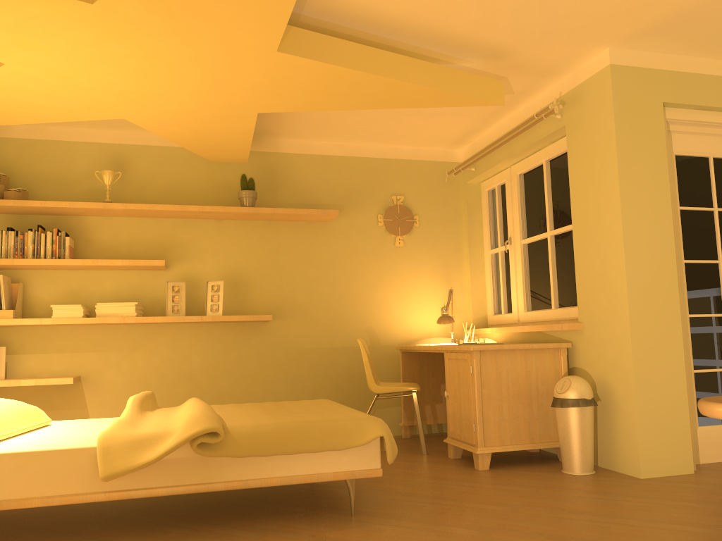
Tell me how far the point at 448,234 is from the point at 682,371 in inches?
92.0

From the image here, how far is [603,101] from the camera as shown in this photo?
362 centimetres

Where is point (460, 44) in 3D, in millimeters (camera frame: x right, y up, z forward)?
(553, 1266, 3493)

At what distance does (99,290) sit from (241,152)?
4.76 feet

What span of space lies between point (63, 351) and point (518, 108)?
12.1 ft

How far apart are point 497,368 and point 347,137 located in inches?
90.3

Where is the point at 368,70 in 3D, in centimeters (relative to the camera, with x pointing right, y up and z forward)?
(4, 104, 326)

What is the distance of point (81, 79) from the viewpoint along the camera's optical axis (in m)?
3.24

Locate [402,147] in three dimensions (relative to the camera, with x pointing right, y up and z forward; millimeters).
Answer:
(352, 1051, 5339)

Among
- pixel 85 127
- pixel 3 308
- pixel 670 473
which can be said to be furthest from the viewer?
pixel 85 127

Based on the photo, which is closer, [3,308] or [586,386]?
[586,386]

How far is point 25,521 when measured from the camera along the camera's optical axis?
281 cm

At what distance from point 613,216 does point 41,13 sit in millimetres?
3008

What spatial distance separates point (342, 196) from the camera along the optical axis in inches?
203

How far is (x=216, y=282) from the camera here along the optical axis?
182 inches

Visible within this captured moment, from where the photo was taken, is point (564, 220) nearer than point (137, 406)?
No

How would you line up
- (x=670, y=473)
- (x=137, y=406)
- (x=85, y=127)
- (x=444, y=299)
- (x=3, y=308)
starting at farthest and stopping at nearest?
(x=444, y=299), (x=85, y=127), (x=3, y=308), (x=670, y=473), (x=137, y=406)

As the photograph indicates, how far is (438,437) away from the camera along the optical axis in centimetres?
487

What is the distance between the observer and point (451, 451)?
4.01 metres

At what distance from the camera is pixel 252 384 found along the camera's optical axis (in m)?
4.78

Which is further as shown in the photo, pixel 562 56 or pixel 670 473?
pixel 562 56

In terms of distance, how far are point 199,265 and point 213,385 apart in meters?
0.91

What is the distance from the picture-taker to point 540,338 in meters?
4.26
